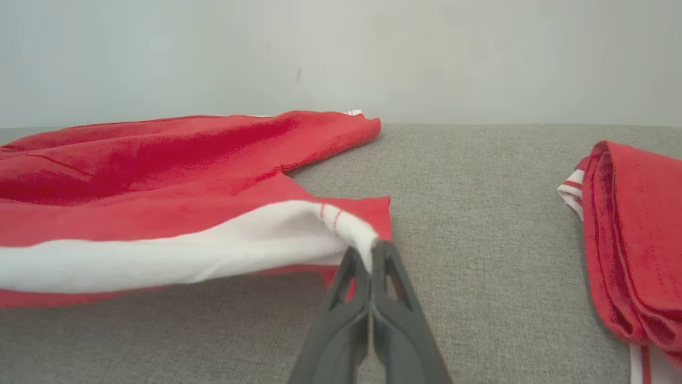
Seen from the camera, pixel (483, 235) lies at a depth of 21.7 cm.
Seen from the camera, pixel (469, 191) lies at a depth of 25.6 cm.
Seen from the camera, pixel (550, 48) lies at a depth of 42.3 cm.
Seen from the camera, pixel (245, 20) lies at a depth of 51.8 cm.
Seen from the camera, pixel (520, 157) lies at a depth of 28.7 cm.
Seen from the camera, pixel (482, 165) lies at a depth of 28.3 cm.
